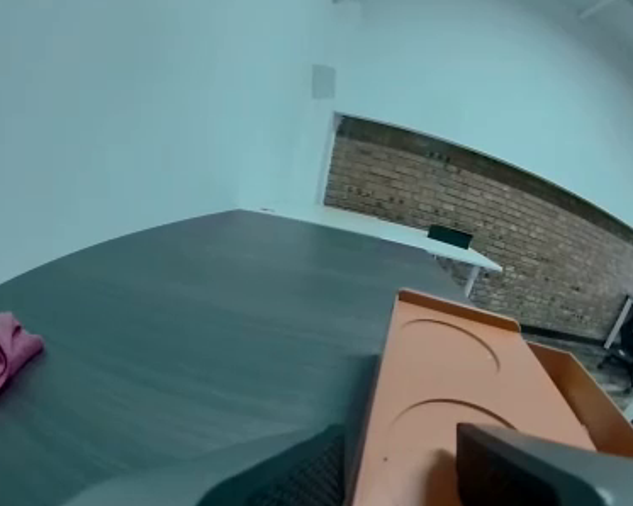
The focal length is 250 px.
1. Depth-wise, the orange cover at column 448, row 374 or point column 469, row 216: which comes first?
The orange cover at column 448, row 374.
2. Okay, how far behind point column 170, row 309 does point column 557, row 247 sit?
1.22 m.
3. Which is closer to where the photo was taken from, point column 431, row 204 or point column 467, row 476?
Point column 467, row 476.
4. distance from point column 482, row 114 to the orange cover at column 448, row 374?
1.88 m.
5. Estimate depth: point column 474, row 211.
1.65 m.
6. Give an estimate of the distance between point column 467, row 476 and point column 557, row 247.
2.39 m.
